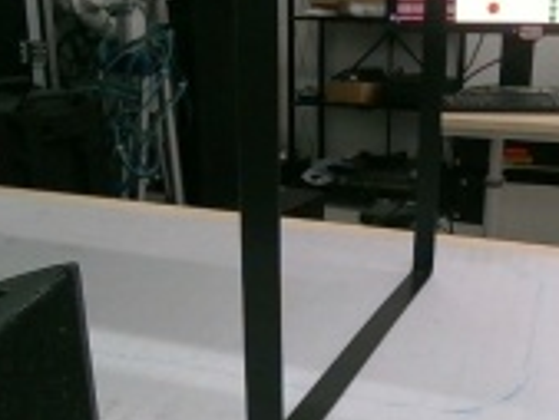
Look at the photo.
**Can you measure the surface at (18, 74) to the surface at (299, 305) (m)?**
Straight line: 2.28 m.

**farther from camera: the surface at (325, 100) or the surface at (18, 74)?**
My answer is the surface at (325, 100).

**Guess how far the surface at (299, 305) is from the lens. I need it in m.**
Estimated at 0.36 m.

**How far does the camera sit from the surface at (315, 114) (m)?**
3.53 m or so.

